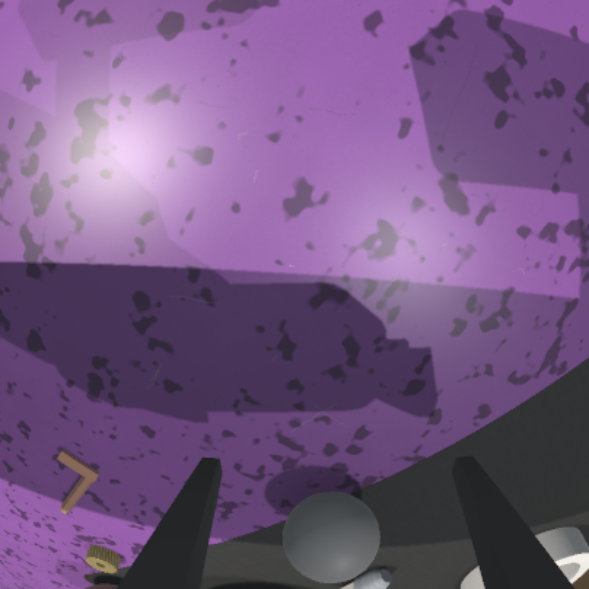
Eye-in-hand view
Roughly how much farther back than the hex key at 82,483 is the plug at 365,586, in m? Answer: Roughly 0.029 metres.
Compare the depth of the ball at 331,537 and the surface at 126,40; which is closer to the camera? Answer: The surface at 126,40.
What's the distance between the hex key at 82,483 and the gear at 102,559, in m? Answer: Roughly 0.075 metres.
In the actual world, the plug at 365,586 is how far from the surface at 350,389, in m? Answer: Roughly 0.145 metres.
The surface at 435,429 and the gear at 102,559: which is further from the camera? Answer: The gear at 102,559.
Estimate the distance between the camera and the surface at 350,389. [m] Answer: Roughly 0.132 metres.
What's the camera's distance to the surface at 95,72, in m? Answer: Roughly 0.089 metres.
